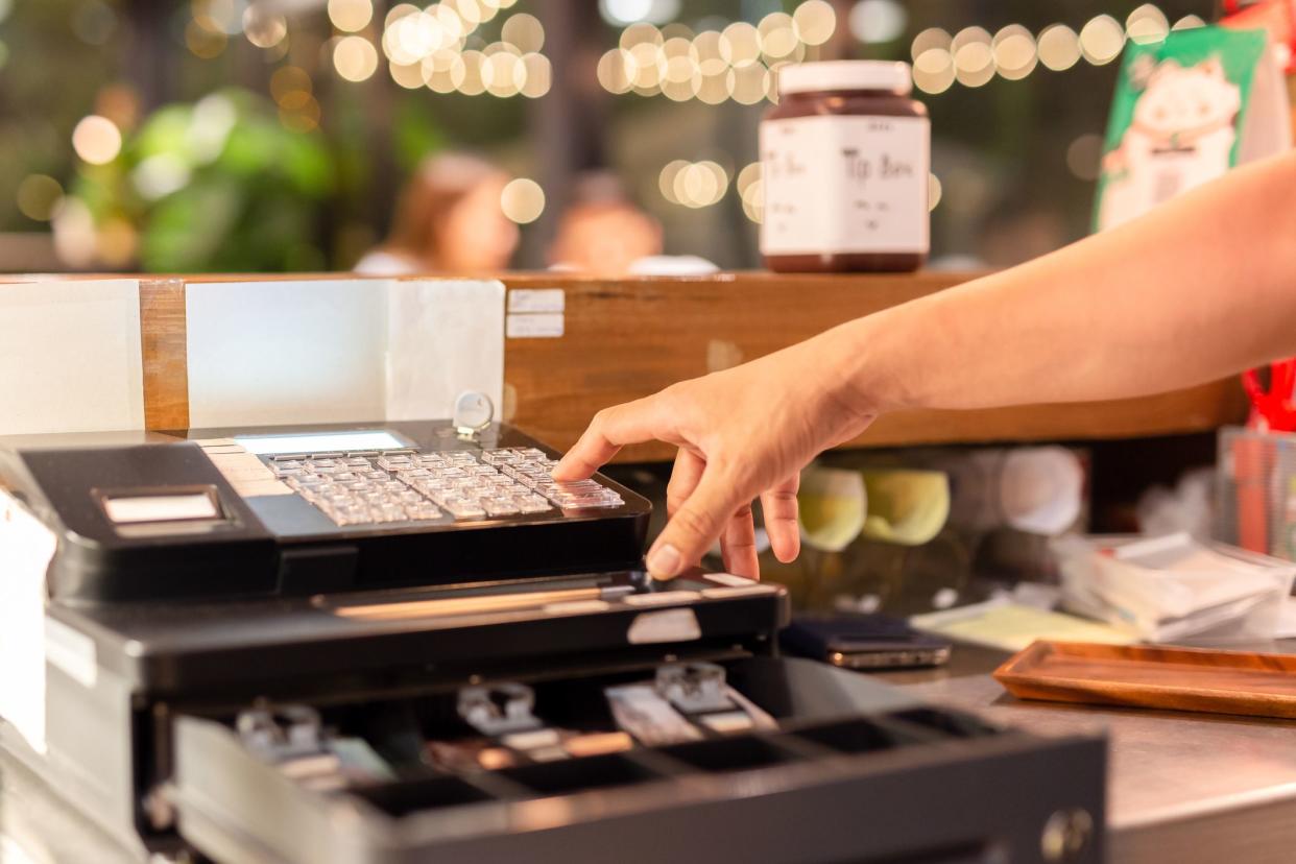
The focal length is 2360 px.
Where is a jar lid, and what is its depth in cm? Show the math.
Pixel: (846, 76)
Edges: (780, 76), (912, 75)
Size in pixels = √((912 − 780)² + (76 − 75)²) = 132 px
True size ≈ 9.2 cm
Distance = focal length × true size ÷ size in pixels = 2360 × 9.2 ÷ 132 = 164.5 cm
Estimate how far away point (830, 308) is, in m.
1.63
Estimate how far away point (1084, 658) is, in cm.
150.7
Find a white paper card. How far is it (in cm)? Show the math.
Pixel: (340, 350)
Edges: (189, 358), (503, 339)
Size in pixels = √((503 − 189)² + (358 − 339)²) = 315 px
True size ≈ 19.9 cm
Distance = focal length × true size ÷ size in pixels = 2360 × 19.9 ÷ 315 = 149.1 cm
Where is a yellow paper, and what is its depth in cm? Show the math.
Pixel: (1016, 626)
Edges: (910, 618), (1135, 637)
Size in pixels = √((1135 − 910)² + (637 − 618)²) = 226 px
True size ≈ 15.6 cm
Distance = focal length × true size ÷ size in pixels = 2360 × 15.6 ÷ 226 = 162.9 cm
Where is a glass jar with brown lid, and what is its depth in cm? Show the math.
Pixel: (844, 170)
Edges: (841, 271), (849, 61)
Size in pixels = √((849 − 841)² + (271 − 61)²) = 210 px
True size ≈ 14.6 cm
Distance = focal length × true size ÷ size in pixels = 2360 × 14.6 ÷ 210 = 164.1 cm
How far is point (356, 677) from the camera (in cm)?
116.5
